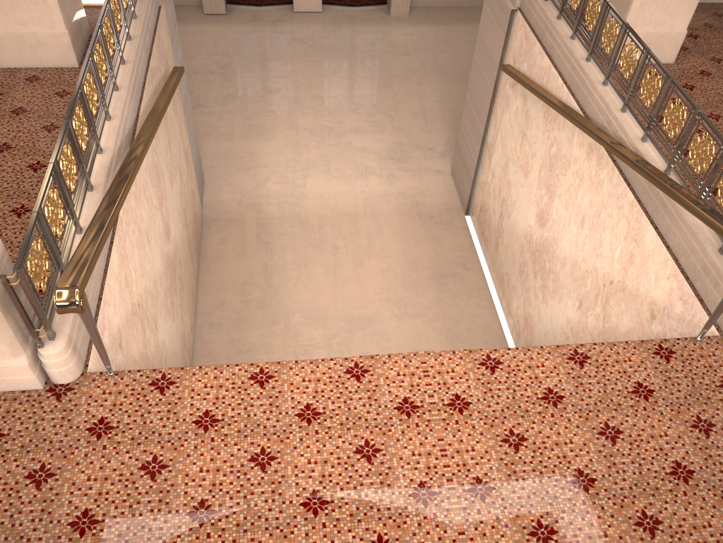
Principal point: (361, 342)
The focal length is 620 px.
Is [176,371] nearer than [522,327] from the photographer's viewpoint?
Yes

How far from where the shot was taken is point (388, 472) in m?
3.32

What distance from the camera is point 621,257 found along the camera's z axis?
521 centimetres

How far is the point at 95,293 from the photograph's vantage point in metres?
3.95

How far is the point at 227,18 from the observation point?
43.2ft

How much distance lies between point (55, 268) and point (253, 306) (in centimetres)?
449

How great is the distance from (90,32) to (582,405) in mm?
5924

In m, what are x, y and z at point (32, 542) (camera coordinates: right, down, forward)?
(-1.58, 0.96, 2.99)

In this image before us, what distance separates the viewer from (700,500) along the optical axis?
3.30m

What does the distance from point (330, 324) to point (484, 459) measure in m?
4.71

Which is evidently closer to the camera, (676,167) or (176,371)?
(176,371)

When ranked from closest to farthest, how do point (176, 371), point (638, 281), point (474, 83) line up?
point (176, 371) → point (638, 281) → point (474, 83)

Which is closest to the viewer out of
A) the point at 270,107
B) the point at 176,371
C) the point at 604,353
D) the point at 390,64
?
the point at 176,371

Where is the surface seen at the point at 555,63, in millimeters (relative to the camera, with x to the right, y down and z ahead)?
(1971, -2841, 6328)

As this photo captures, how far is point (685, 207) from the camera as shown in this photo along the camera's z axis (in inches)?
157

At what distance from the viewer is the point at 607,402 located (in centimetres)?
368

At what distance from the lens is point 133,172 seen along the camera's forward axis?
422 cm

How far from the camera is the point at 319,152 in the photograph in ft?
33.7

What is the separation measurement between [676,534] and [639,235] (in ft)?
8.54

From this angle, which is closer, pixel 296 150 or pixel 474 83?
pixel 474 83

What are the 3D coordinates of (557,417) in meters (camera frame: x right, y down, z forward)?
(1.13, 0.43, 3.60)

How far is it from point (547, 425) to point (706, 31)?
596 cm

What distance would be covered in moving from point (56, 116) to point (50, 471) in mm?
3450
